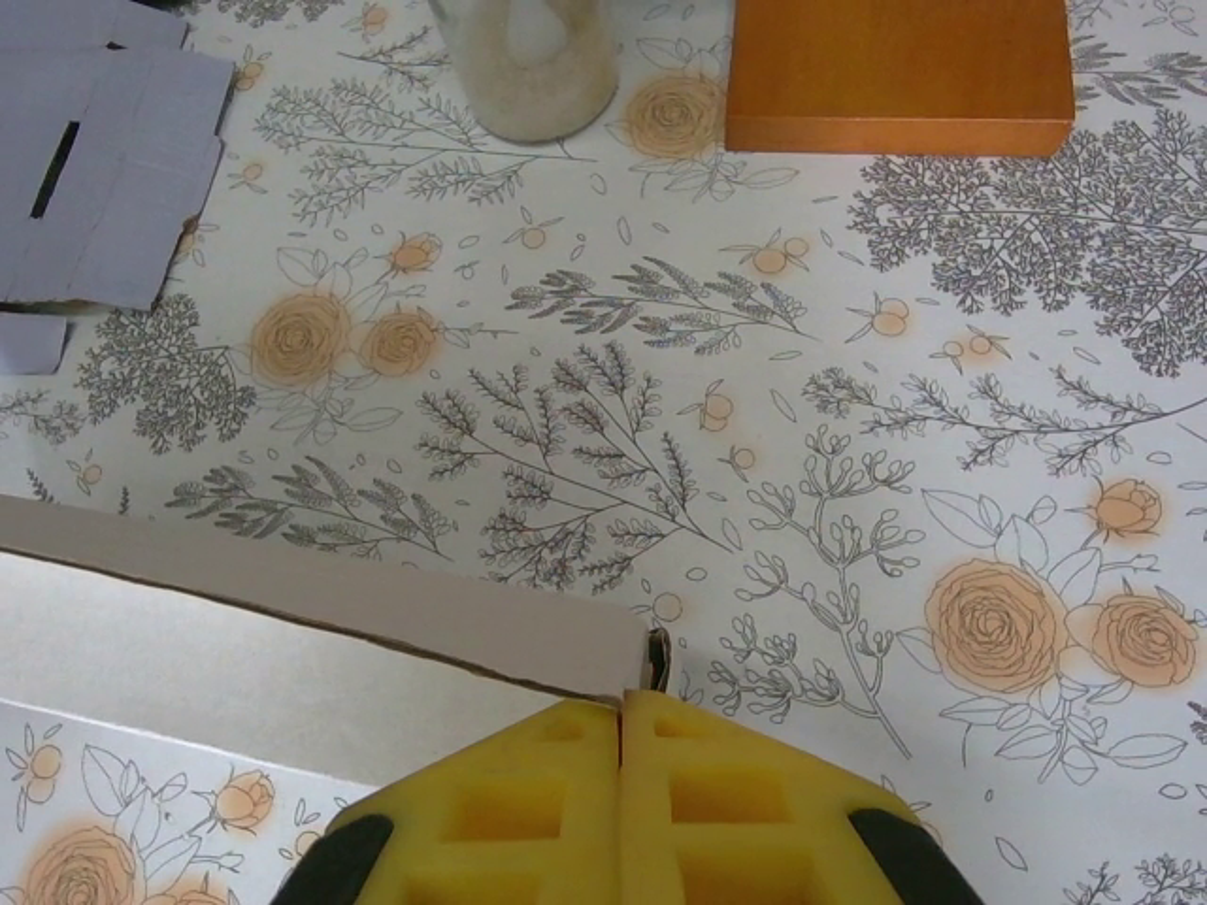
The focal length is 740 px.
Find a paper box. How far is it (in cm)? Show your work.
Position in the image: (359, 670)
Endpoints: (298, 768), (338, 556)
Apparent size = √((338 − 298)² + (768 − 556)²) = 216 px
Real size ≈ 3.0 cm
Depth = focal length × real size ÷ apparent size = 740 × 3.0 ÷ 216 = 10.3 cm
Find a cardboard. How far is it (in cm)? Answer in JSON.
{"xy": [110, 131], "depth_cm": 31.7}
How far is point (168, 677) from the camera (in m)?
0.100
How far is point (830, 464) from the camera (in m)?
0.240
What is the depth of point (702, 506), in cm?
24.1
